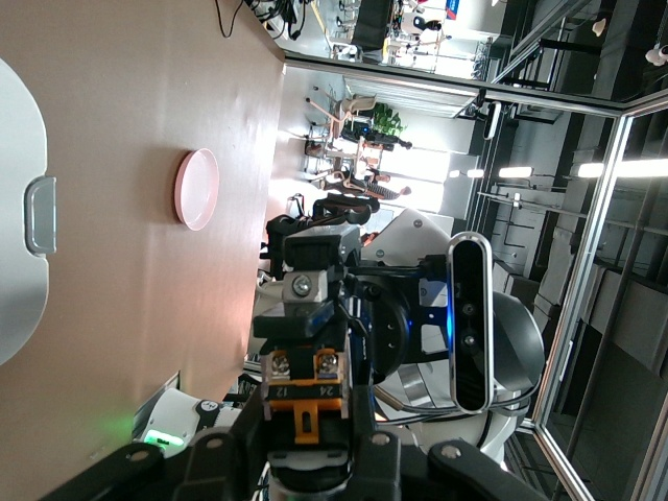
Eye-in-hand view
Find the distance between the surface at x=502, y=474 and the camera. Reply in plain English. Looks like 9.9 centimeters.
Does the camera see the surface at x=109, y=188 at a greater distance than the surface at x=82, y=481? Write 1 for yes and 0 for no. 1
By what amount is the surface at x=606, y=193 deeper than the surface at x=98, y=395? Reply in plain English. It's 63.6 centimeters deeper.
